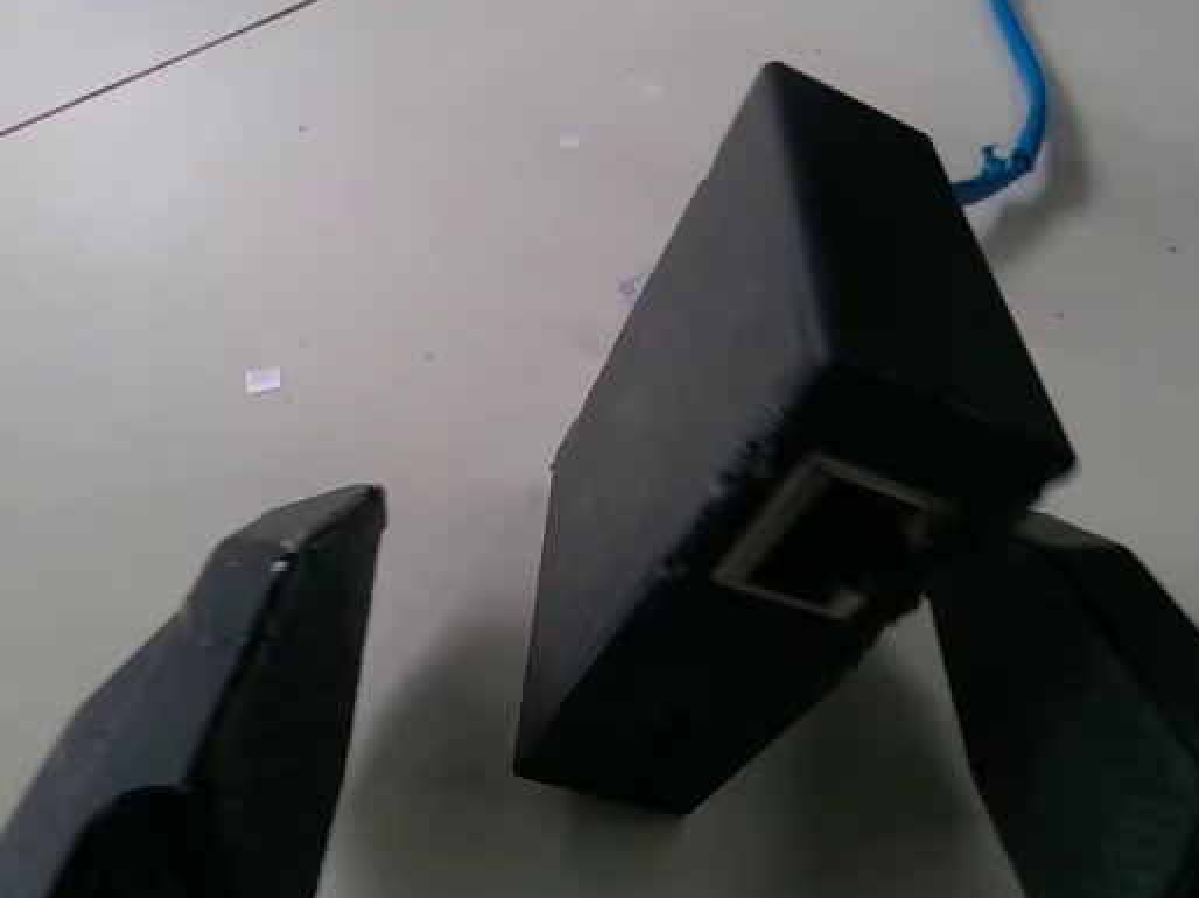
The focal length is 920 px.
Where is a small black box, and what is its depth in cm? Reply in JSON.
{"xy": [817, 411], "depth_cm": 5.7}
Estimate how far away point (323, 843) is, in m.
0.080
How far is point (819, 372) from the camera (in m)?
0.055
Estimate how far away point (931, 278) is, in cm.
6.6
